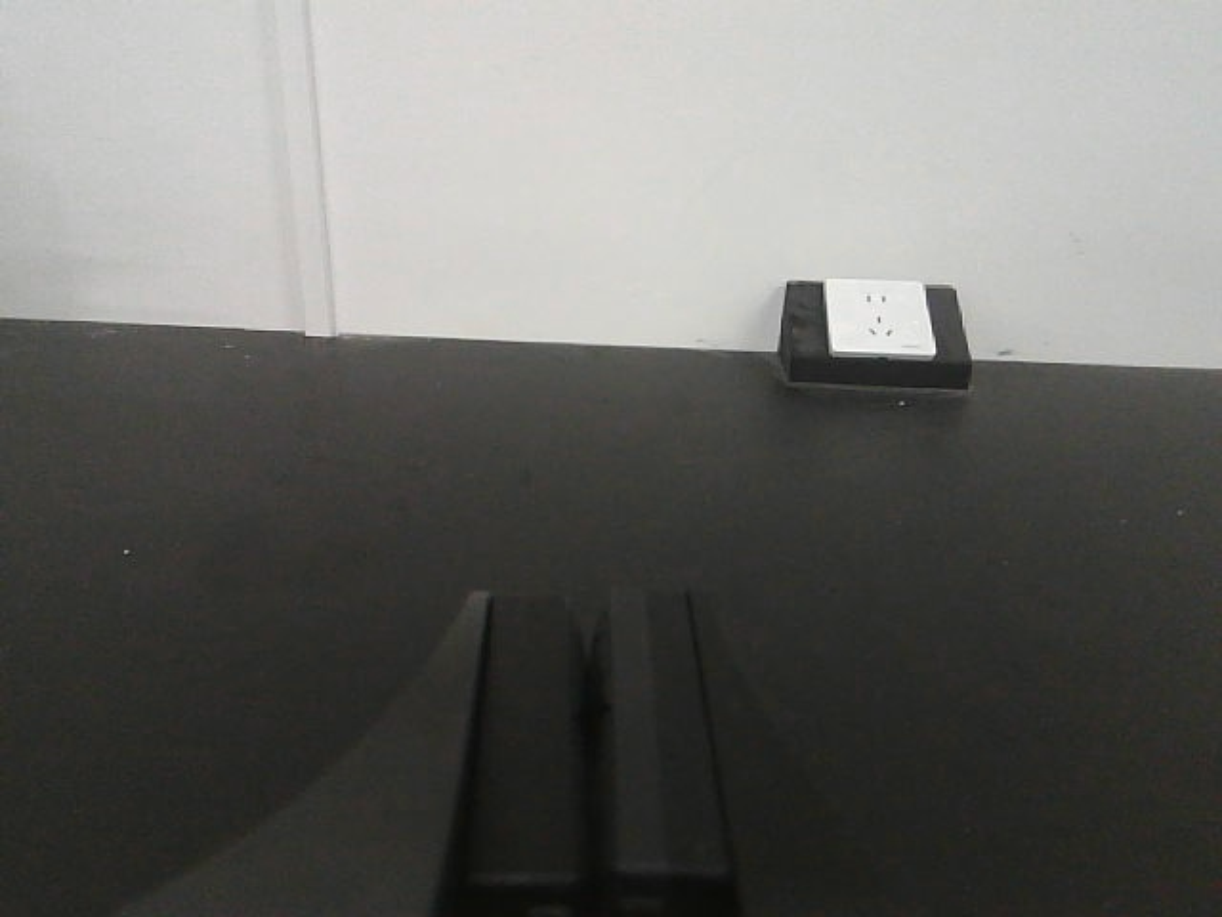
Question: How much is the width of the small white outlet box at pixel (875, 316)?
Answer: Around 84 millimeters across.

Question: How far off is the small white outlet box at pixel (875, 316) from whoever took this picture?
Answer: Somewhere near 794 millimeters.

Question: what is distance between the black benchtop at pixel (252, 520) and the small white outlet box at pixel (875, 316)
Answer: About 523 millimeters.

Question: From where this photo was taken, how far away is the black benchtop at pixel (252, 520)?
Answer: Around 528 millimeters.

